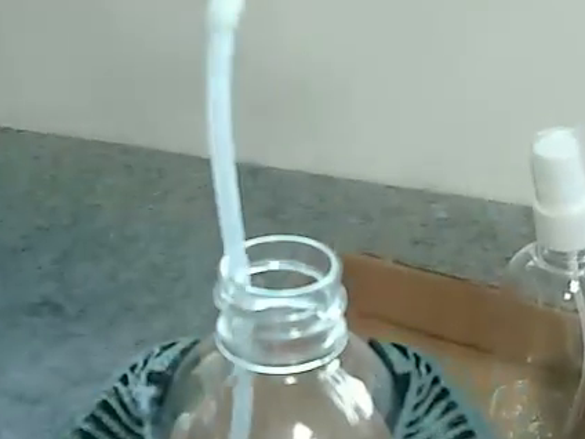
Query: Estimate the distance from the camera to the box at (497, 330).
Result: The box at (497, 330) sits about 31.1 cm away.
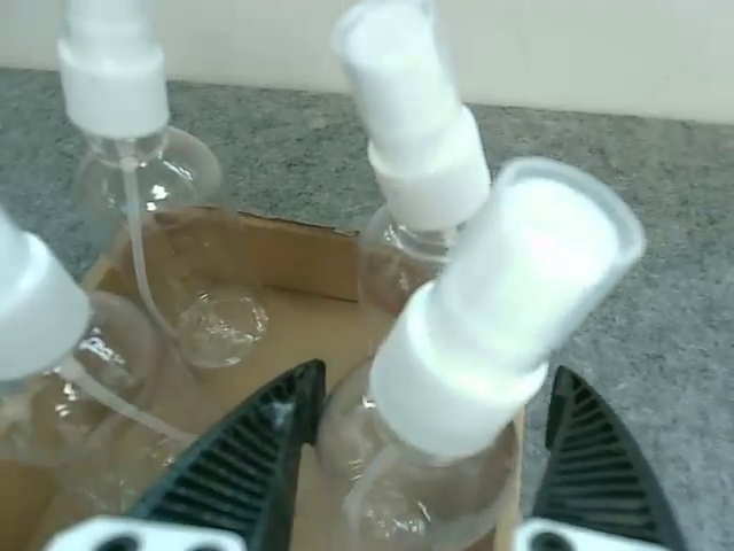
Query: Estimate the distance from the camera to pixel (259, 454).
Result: Pixel (259, 454) sits about 9.2 cm away.
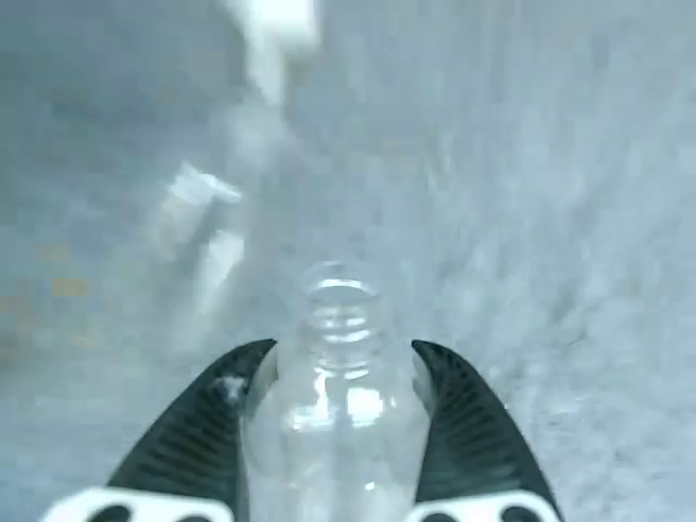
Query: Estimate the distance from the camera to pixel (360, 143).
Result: Pixel (360, 143) sits about 17.6 cm away.
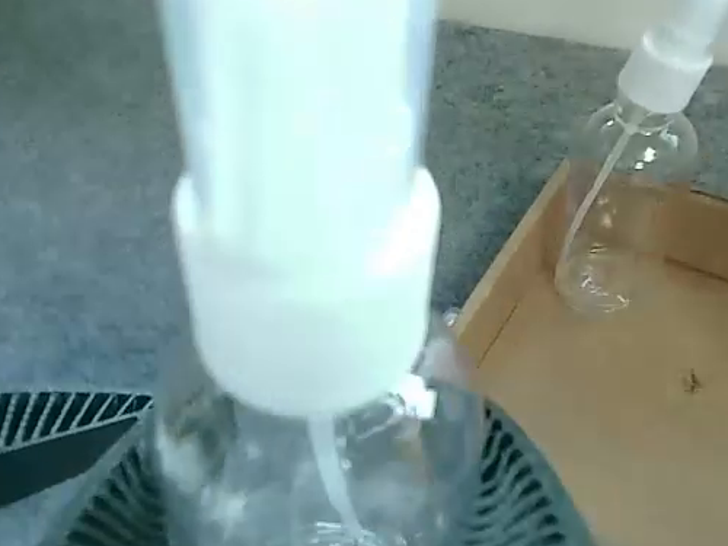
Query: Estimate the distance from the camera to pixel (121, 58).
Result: Pixel (121, 58) sits about 45.1 cm away.
